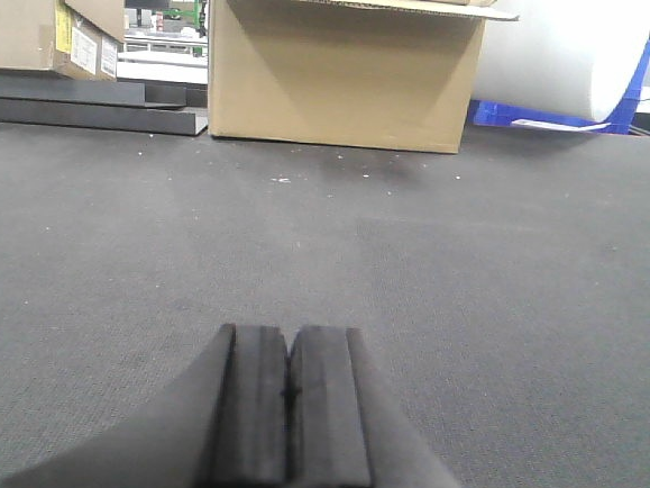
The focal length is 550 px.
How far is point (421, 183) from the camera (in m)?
0.785
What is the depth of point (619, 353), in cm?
39.9
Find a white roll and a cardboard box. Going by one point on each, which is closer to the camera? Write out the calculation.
White roll: at (566, 61), depth ≈ 101.9 cm
Cardboard box: at (374, 73), depth ≈ 92.3 cm
Comparison: 92.3 < 101.9
Closer to the camera: cardboard box
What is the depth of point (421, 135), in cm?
96.5
